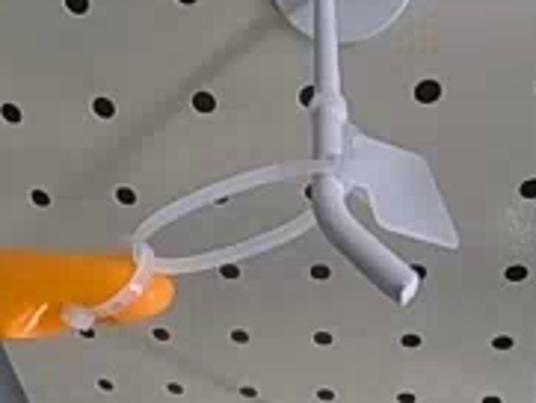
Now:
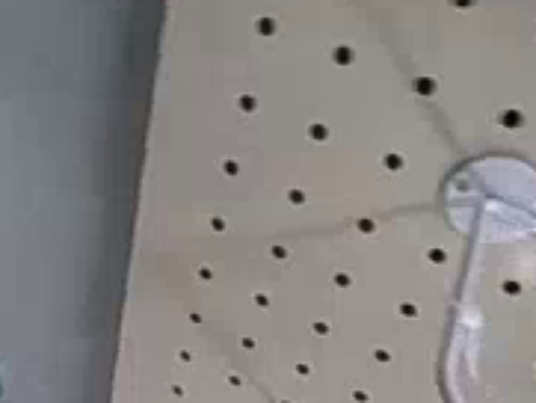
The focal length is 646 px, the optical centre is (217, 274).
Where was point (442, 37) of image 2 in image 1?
[240, 361]
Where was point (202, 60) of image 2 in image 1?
out of view
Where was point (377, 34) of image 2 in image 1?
[191, 370]
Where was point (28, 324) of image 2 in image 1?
out of view
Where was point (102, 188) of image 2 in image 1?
out of view
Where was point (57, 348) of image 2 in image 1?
out of view
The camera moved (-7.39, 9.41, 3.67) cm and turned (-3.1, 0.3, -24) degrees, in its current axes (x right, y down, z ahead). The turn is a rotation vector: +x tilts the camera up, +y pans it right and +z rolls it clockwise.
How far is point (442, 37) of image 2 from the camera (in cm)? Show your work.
In image 1: (240, 361)
Lens distortion: small
Corrected for the turn = (240, 361) rotated by (3.1, -0.3, 24) degrees = (207, 328)
Parallax in y = 328 - 37 = 291 px
Pixels from centre = 328 - 274 = 54 px
Depth = (focal length * move down - pixels from centre * move ahead) / parallax = (646 * 9.41 - 54 * 3.67) / 291 = (6078.86 - 198.18) / 291 = 5880.68 / 291 = 20.2 cm
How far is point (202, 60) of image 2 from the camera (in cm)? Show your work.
In image 1: out of view, so can't triangulate
Depth by eye: about 23.9 cm
